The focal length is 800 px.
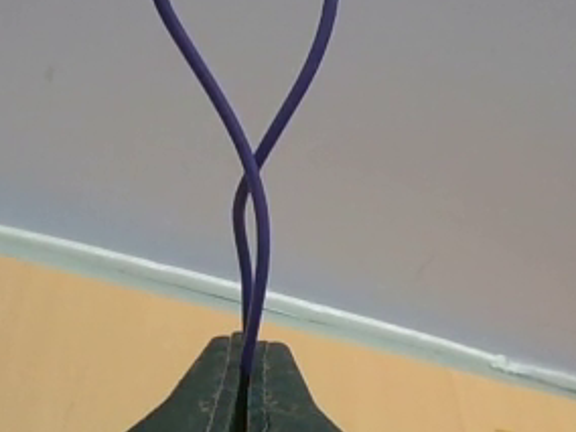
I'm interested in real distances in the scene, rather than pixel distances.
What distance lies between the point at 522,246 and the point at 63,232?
34.7cm

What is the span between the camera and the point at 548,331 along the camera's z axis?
0.663 m

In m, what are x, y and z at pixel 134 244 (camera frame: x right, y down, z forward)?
(-0.116, 0.022, 0.598)

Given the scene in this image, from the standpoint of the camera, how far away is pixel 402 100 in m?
0.531

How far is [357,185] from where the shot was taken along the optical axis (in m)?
0.571

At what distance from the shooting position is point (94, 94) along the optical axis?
1.719ft

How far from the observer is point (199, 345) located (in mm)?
551

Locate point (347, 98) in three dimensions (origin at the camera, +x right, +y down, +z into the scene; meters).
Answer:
(0.039, -0.077, 0.529)

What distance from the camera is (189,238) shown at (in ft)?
1.959

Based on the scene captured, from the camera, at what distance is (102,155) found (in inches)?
21.72

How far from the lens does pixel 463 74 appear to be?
1.709 ft

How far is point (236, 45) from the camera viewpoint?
1.661 feet

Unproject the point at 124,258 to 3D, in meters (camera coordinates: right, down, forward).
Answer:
(-0.123, 0.033, 0.597)

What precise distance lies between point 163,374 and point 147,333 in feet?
0.119

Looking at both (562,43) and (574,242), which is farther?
(574,242)

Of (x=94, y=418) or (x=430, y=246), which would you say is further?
(x=430, y=246)

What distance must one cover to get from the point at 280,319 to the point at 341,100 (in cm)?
18.0

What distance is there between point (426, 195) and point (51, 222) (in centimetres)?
27.6

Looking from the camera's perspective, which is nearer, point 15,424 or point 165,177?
point 15,424

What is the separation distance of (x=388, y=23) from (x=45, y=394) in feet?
1.012

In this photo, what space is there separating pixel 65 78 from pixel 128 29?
5.5cm

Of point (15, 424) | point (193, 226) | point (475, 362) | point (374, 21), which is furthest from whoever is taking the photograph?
point (475, 362)

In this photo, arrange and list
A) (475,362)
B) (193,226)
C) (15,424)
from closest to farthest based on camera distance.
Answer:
(15,424)
(193,226)
(475,362)
